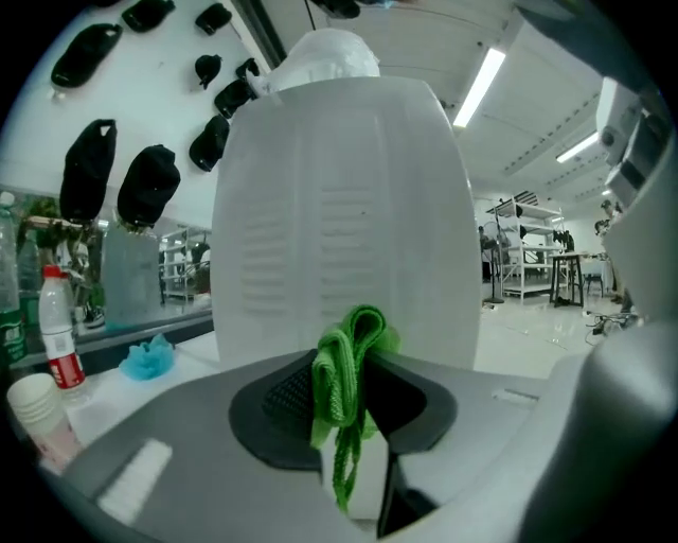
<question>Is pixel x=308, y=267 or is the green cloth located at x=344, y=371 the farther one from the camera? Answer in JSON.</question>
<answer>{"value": "pixel x=308, y=267"}</answer>
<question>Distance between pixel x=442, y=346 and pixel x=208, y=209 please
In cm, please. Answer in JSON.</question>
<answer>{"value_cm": 78.7}</answer>
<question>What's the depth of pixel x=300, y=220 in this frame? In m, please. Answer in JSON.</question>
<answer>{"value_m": 0.136}</answer>
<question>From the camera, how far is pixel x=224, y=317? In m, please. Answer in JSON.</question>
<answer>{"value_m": 0.148}</answer>
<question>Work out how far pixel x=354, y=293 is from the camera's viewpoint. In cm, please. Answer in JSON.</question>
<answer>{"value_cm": 12.9}</answer>
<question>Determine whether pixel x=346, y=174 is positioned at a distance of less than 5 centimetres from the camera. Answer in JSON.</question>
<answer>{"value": false}</answer>
